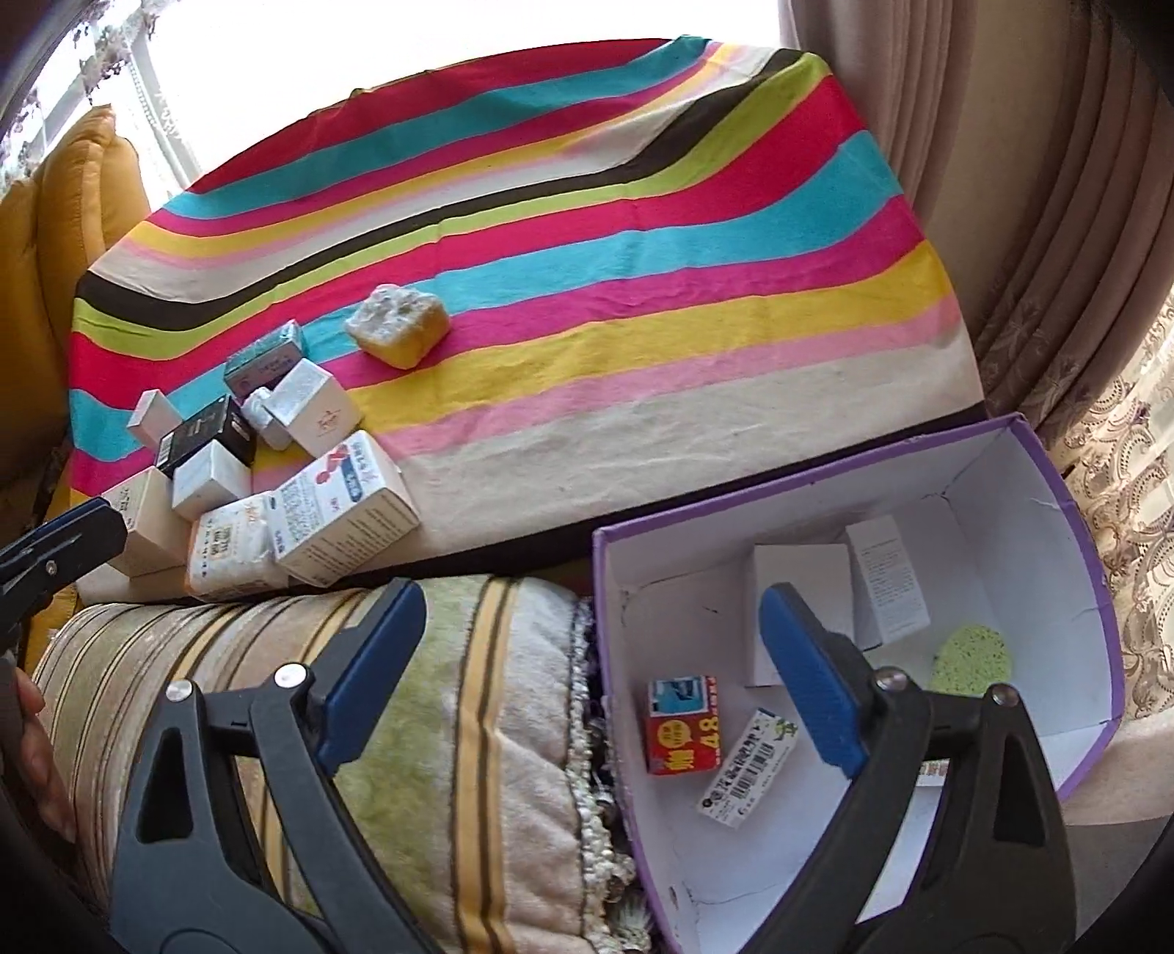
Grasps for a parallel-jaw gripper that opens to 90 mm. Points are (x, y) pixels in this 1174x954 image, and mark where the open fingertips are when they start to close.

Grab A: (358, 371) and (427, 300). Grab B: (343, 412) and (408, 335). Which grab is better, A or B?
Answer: A

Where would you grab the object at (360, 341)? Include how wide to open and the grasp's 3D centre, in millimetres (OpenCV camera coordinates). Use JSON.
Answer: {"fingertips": [[343, 346], [423, 372]], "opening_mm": 86, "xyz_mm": [-141, -66, 269]}

